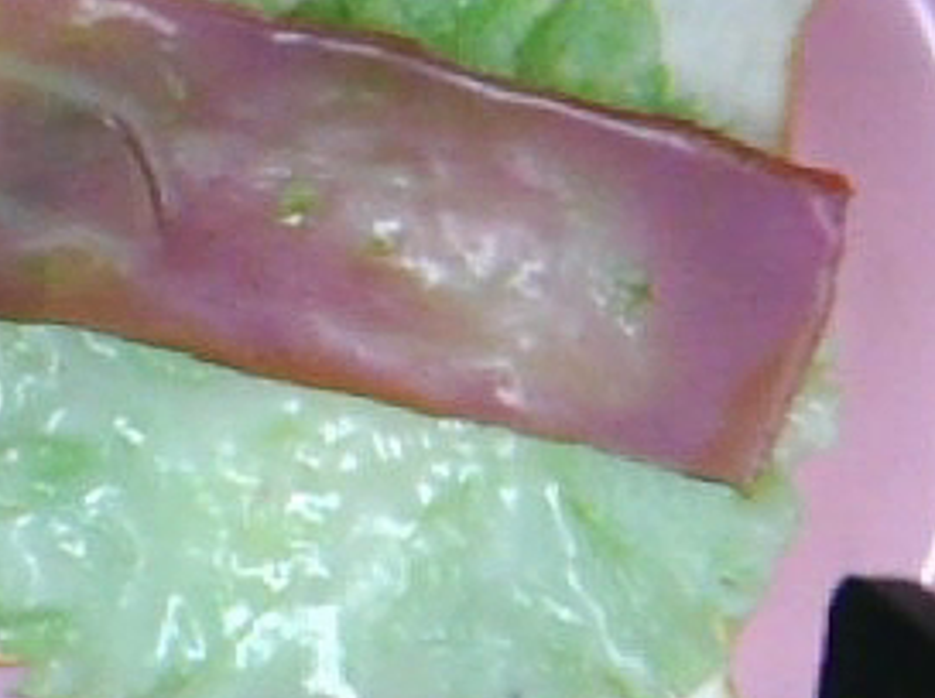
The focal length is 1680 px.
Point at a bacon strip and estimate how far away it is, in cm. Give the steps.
Location: (39, 135)
Edges: (260, 369), (353, 36)
Size in the image = sqrt((353 - 260)^2 + (369 - 36)^2) = 346 px
Physical size ≈ 4.2 cm
Depth = focal length * physical size / size in the image = 1680 * 4.2 / 346 = 20.4 cm
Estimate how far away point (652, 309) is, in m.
0.206
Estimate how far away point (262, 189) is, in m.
0.201
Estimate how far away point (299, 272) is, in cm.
20.4
